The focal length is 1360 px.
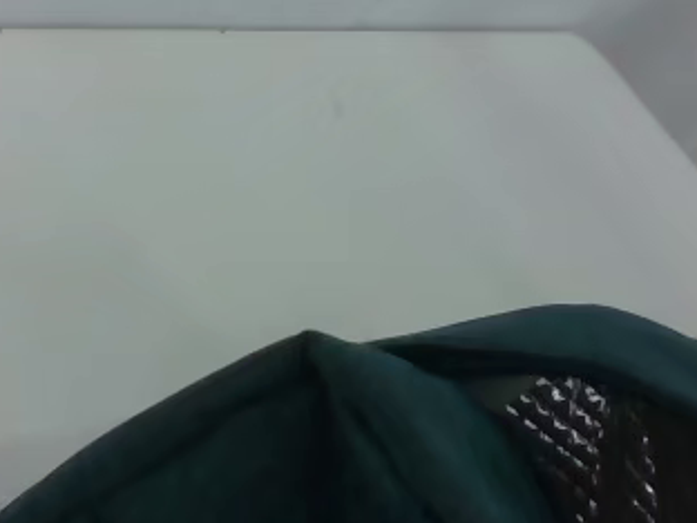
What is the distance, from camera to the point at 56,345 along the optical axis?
1.342ft

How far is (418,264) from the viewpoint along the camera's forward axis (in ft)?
1.902

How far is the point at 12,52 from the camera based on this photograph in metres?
0.487

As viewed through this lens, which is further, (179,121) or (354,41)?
(354,41)

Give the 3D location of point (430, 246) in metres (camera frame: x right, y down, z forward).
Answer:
(0.035, -0.006, 0.593)

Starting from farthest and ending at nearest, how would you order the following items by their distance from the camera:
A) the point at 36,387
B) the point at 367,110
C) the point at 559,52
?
the point at 559,52, the point at 367,110, the point at 36,387

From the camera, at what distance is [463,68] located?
0.736m

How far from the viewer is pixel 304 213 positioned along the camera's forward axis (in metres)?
0.547

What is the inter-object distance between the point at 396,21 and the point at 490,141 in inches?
3.05

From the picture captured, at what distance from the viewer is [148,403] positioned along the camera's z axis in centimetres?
41.9

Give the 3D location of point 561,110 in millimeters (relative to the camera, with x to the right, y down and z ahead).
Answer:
(118, -84, 783)

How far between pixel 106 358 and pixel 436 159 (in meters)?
0.268

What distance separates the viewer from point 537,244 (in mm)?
659

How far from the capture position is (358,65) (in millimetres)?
658

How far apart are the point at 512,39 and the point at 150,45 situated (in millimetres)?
311

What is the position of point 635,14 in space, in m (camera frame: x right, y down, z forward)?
(0.186, -0.161, 0.926)

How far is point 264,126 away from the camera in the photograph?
56.8 centimetres

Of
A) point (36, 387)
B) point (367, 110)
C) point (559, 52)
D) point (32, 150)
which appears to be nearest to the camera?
point (36, 387)

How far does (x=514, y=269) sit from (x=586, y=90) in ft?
0.766

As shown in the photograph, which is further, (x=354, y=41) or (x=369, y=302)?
(x=354, y=41)

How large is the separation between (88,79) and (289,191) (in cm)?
9.4

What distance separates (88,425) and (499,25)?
46.6cm

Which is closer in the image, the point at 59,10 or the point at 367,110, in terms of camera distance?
the point at 59,10
